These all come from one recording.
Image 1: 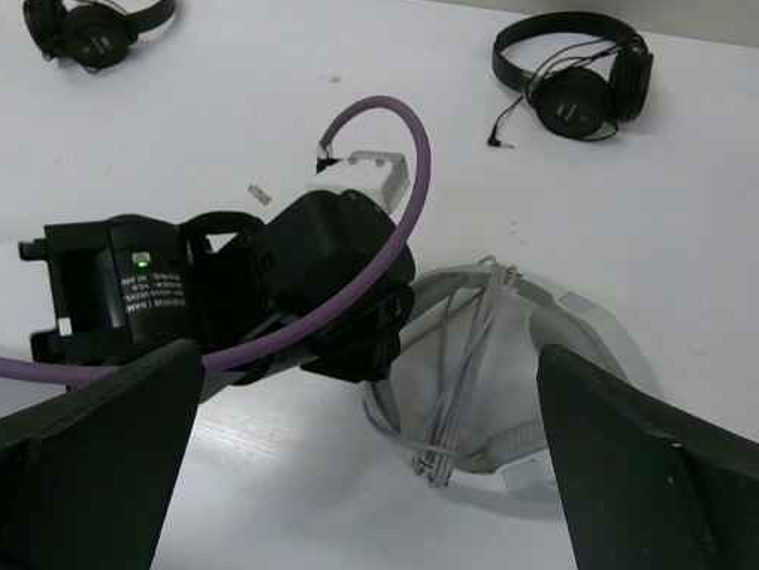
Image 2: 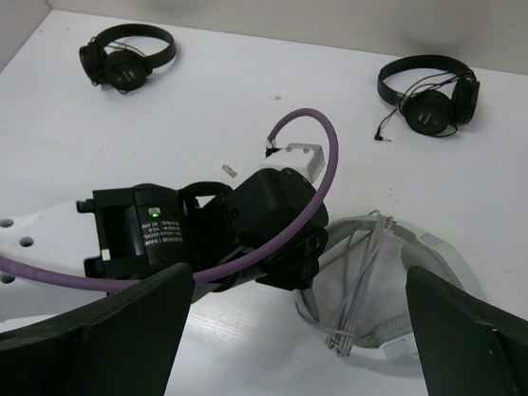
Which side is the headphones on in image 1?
left
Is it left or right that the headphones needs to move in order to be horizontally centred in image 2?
right
